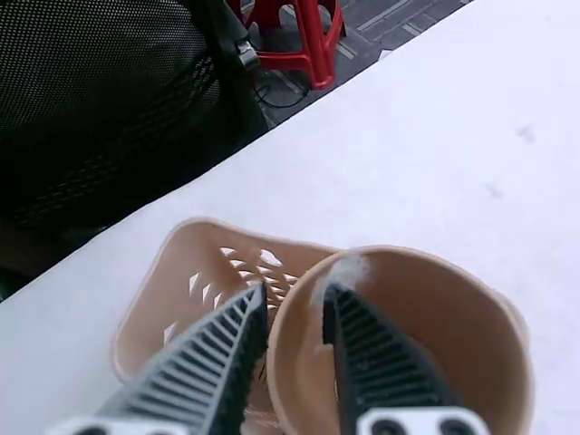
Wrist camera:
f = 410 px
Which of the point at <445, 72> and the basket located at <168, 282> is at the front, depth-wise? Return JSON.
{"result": "basket located at <168, 282>"}
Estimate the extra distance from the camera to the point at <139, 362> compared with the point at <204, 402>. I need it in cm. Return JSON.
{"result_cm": 9.2}
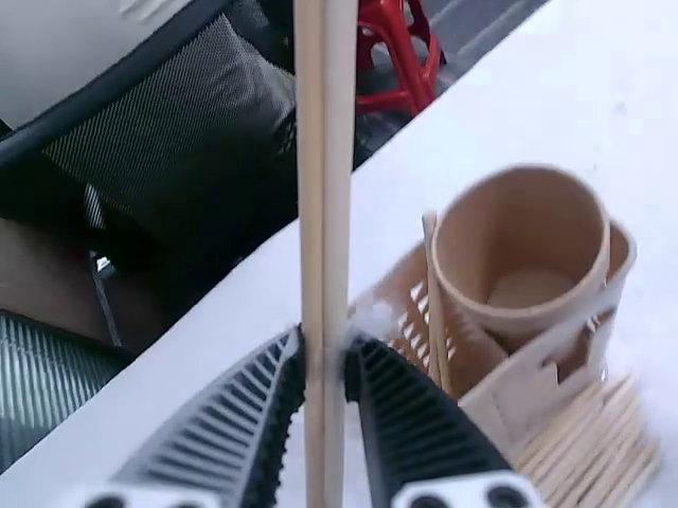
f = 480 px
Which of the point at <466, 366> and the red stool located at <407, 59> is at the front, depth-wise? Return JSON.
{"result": "point at <466, 366>"}
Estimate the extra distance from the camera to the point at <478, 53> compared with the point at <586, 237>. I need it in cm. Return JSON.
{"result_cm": 130.1}
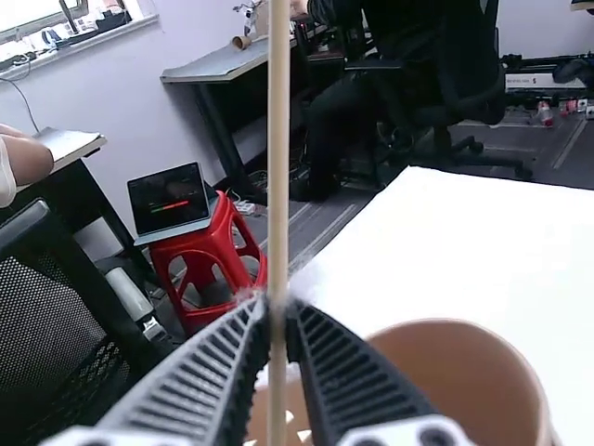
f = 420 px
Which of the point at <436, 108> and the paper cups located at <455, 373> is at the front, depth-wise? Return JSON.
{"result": "paper cups located at <455, 373>"}
